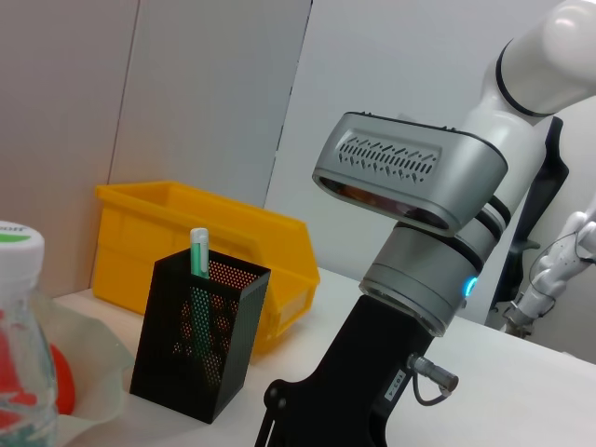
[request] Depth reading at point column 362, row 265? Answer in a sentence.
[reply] Point column 362, row 265 lies at roughly 95.3cm from the camera.
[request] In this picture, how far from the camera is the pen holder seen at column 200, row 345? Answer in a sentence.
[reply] The pen holder seen at column 200, row 345 sits 42.6cm from the camera.
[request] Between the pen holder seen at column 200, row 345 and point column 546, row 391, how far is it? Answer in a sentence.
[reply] The pen holder seen at column 200, row 345 lies at a distance from point column 546, row 391 of about 44.2cm.
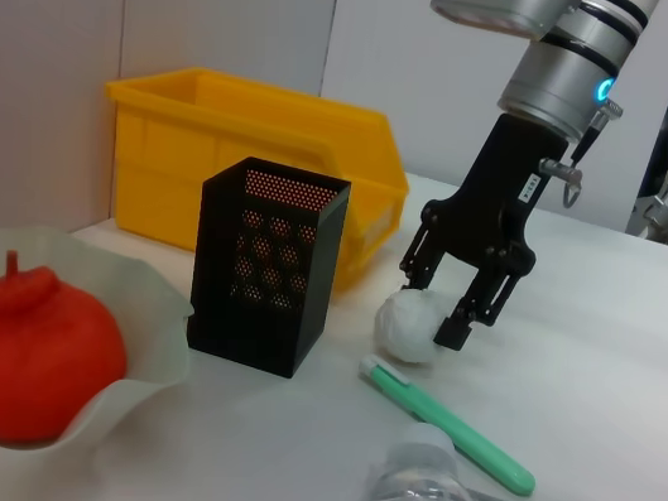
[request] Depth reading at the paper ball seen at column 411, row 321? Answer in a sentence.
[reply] The paper ball seen at column 411, row 321 lies at roughly 49.4cm from the camera.
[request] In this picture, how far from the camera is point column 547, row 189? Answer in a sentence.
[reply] Point column 547, row 189 sits 94.1cm from the camera.
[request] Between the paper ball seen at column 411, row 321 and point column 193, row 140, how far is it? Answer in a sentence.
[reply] The paper ball seen at column 411, row 321 lies at a distance from point column 193, row 140 of about 21.5cm.
